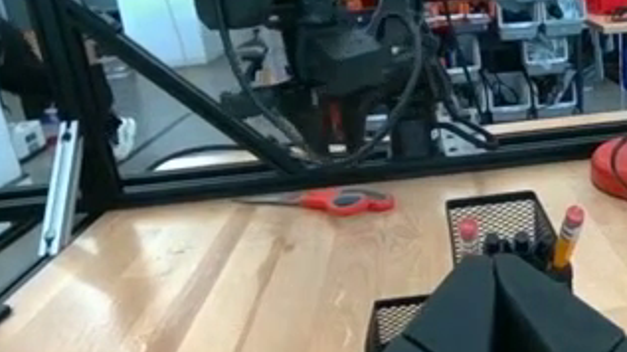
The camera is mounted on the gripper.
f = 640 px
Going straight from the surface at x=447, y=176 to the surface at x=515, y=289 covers 25 inches.
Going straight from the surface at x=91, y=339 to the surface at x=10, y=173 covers 128 inches.
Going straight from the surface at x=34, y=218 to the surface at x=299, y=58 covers 16 inches.
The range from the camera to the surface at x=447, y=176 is 28 inches.
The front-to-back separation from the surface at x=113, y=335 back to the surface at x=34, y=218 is 11 inches.
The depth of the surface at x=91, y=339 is 20 inches.
